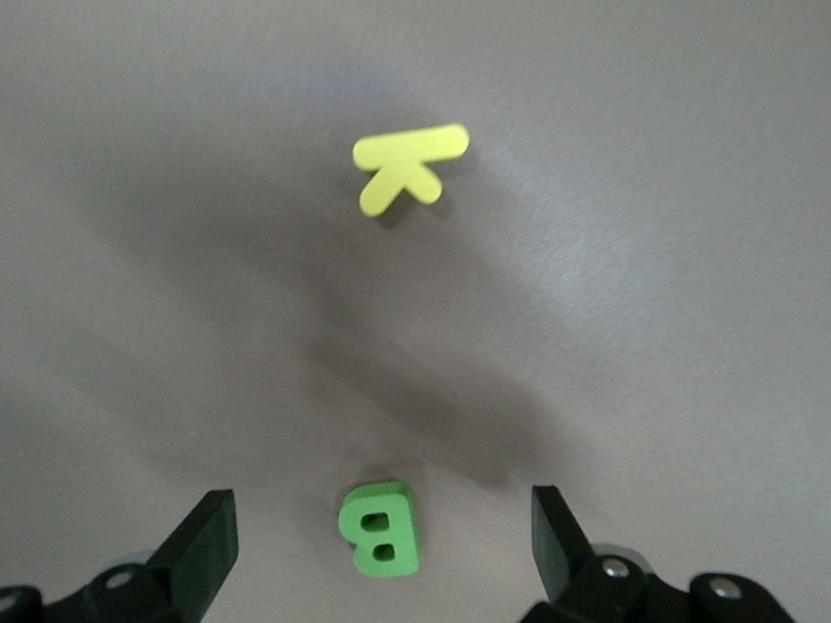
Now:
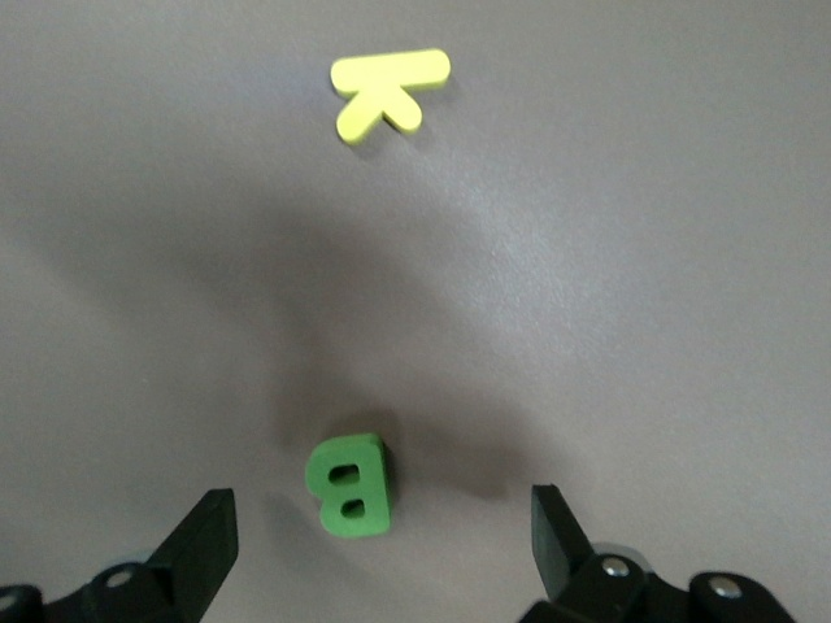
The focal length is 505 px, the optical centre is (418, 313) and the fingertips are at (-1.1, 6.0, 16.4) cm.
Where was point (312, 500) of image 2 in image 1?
[346, 543]
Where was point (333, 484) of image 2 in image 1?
[365, 530]
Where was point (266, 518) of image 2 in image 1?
[304, 556]
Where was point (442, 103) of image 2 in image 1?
[461, 174]
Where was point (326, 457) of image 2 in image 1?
[358, 505]
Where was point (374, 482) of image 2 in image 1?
[403, 528]
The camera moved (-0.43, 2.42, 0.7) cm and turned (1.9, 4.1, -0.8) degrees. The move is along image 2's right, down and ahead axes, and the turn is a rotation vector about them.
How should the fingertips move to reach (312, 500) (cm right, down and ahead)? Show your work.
Same point in image 1: (346, 543)
Lens distortion: small
Without the rotation = (346, 543) rotated by (-1.9, -4.1, 0.8) degrees = (304, 565)
Shift in y = 565 - 500 = 65 px
Pixels from centre = 565 - 313 = 252 px
Depth = (focal length × move down - pixels from centre × move ahead) / shift = (505 × 2.42 - 252 × 0.7) / 65 = (1222.1 - 176.4) / 65 = 1045.7 / 65 = 16.1 cm
Right of the camera = (x - centre x) × depth / focal length = (312 - 418) × 16.1 / 505 = -3.4 cm
Down from the camera = (y - centre y) × depth / focal length = (500 - 313) × 16.1 / 505 = 6.0 cm
Offset = (right, down, depth) - fingertips = (-3.4, 6.0, 16.1) - (-1.1, 6.0, 16.4) = (-2.3, 0.0, -0.3) cm
Between the fingers? maybe
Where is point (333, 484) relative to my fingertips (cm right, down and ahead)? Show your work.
Same point in image 1: (365, 530)
Lens distortion: small
Without the rotation = (365, 530) rotated by (-1.9, -4.1, 0.8) degrees = (324, 552)
Shift in y = 552 - 484 = 68 px
Pixels from centre = 552 - 313 = 239 px
Depth = (focal length × move down - pixels from centre × move ahead) / shift = (505 × 2.42 - 239 × 0.7) / 68 = (1222.1 - 167.3) / 68 = 1054.8 / 68 = 15.5 cm
Right of the camera = (x - centre x) × depth / focal length = (333 - 418) × 15.5 / 505 = -2.6 cm
Down from the camera = (y - centre y) × depth / focal length = (484 - 313) × 15.5 / 505 = 5.2 cm
Offset = (right, down, depth) - fingertips = (-2.6, 5.2, 15.5) - (-1.1, 6.0, 16.4) = (-1.5, -0.8, -0.9) cm
Between the fingers? yes
